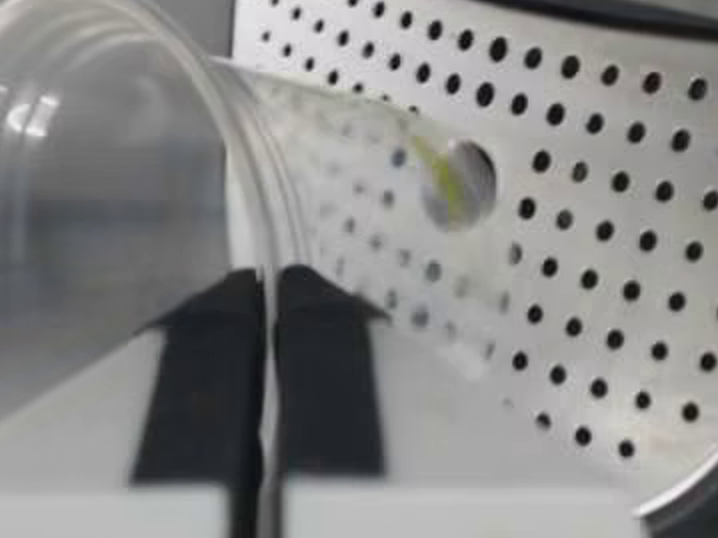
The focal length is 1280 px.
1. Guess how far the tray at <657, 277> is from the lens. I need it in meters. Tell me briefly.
Seen from the camera, the tray at <657, 277> lies at a depth of 0.217 m.
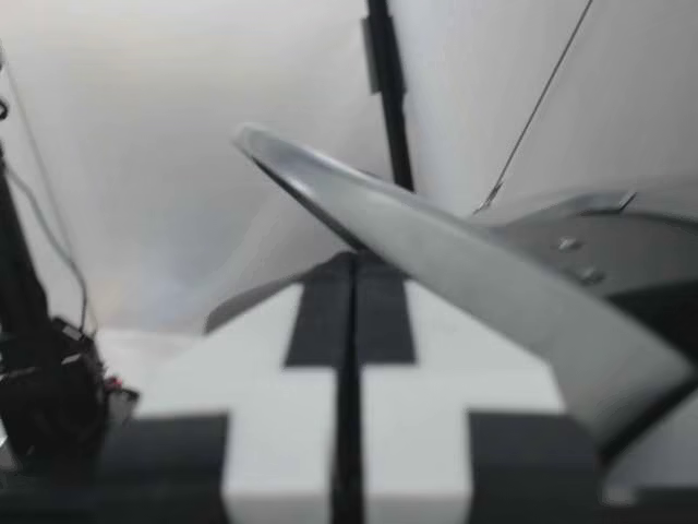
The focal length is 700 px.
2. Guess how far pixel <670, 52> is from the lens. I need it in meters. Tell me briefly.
Seen from the camera, pixel <670, 52> lies at a depth of 0.529 m.
